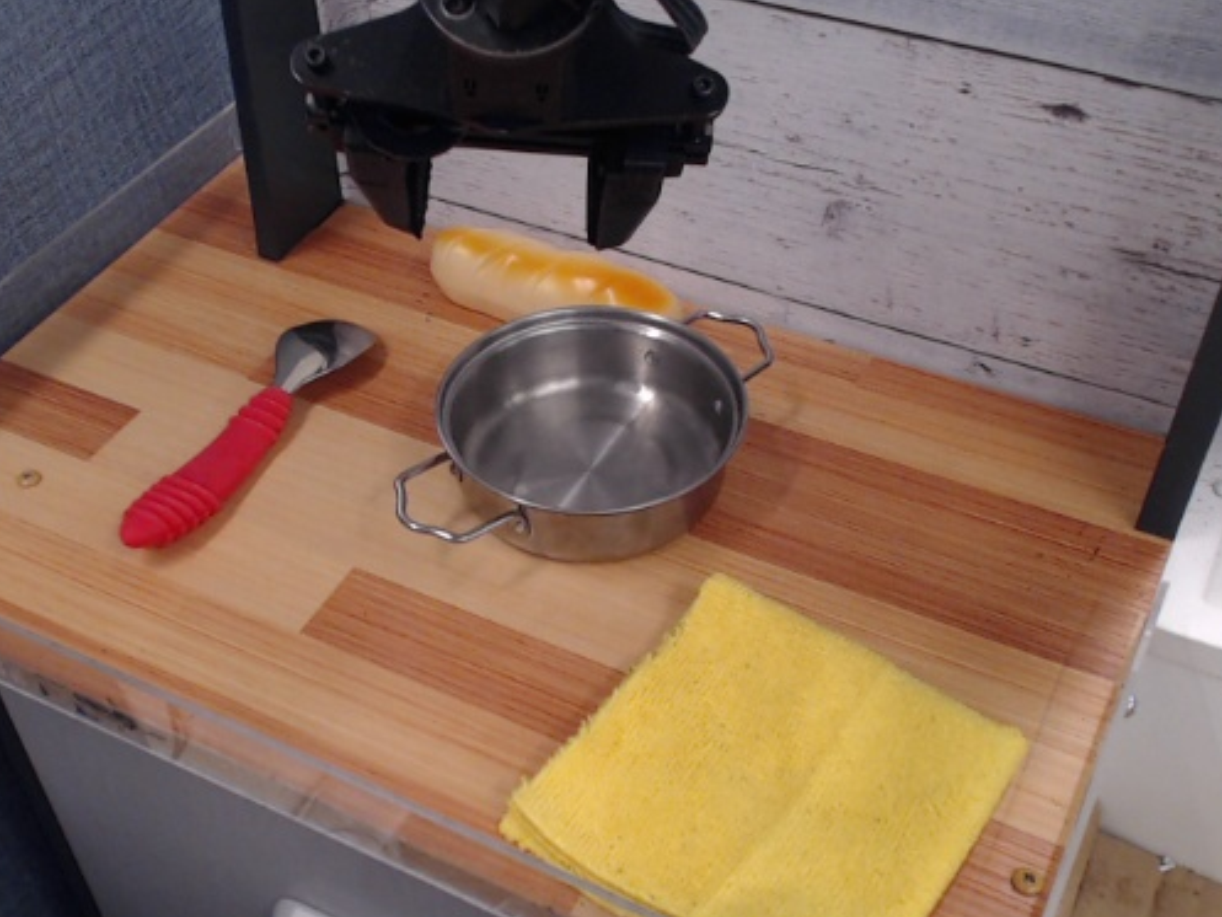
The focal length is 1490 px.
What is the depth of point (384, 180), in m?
0.380
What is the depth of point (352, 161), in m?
0.372
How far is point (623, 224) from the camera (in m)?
0.397
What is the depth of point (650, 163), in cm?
36.7
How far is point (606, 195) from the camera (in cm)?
38.0
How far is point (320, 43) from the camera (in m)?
0.355
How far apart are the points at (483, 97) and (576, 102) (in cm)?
2.4
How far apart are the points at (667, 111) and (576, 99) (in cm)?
2.2
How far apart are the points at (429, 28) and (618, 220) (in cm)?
7.1
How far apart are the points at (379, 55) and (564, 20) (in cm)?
6.4
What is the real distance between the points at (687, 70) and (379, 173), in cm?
8.0
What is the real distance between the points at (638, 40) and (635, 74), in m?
0.009
